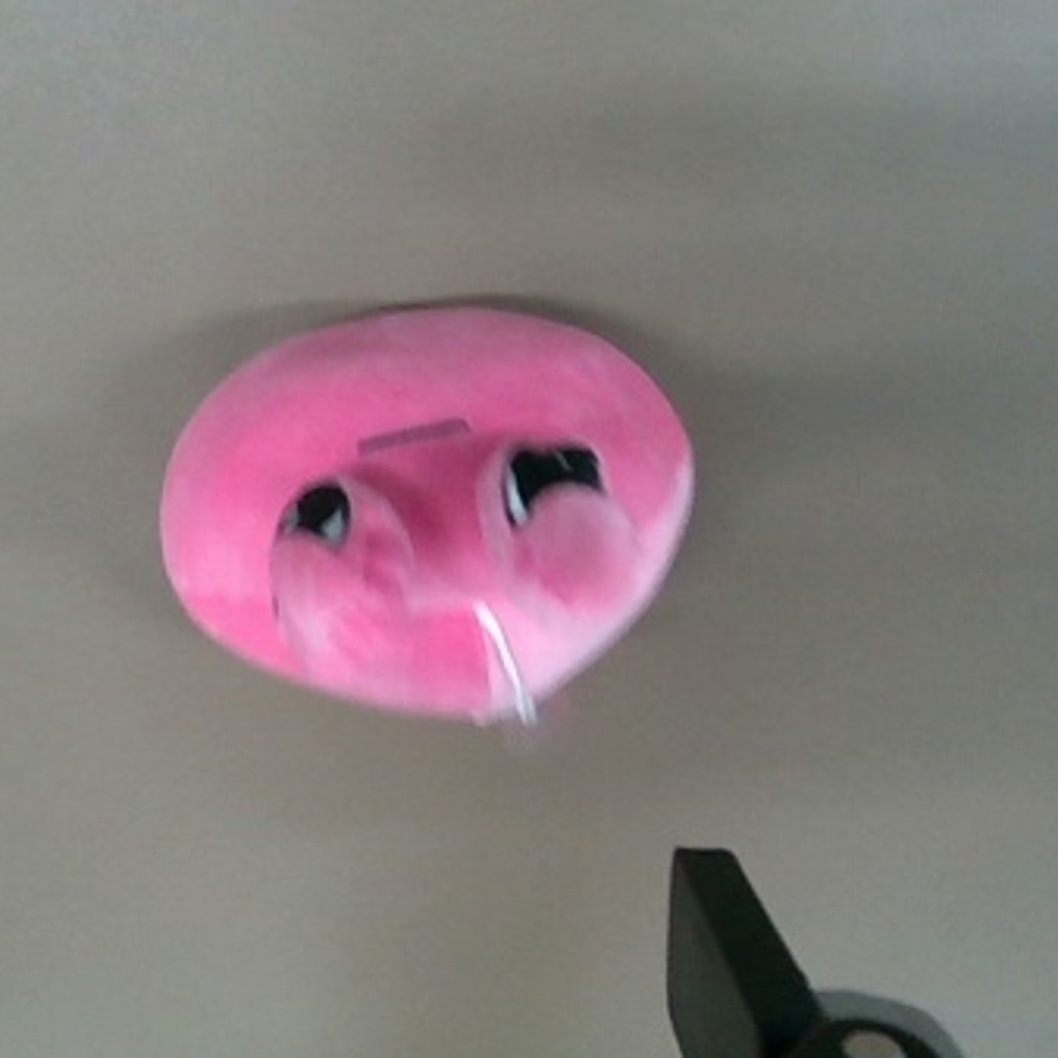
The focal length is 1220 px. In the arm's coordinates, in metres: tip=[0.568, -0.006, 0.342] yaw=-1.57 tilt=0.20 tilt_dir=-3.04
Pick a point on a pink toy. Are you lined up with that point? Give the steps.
Pink toy: at (424, 508)
Where the gripper would land: (337, 495)
Error right in the picture ≈ 0.025 m
Error up in the picture ≈ -0.009 m
Picture right, in the arm's axes = (cos(yaw), sin(yaw)) = (cos(-1.57), sin(-1.57)) = (0.001, -1.000)
Picture up, in the arm's axes = (-sin(yaw), cos(yaw)) = (1.000, 0.001)
Move = error right · picture right + error up · picture up = 0.025 · (0.001, -1.000) + (-0.009) · (1.000, 0.001) = (-0.009, -0.025) m
Target = tip + move = (0.568, -0.006) + (-0.009, -0.025) = (0.559, -0.031) m
Distance to move = √((-0.009)² + (-0.025)²) = 0.027 m
Lined up (within 0.02 m)? 0.027 ≥ 0.02, so no
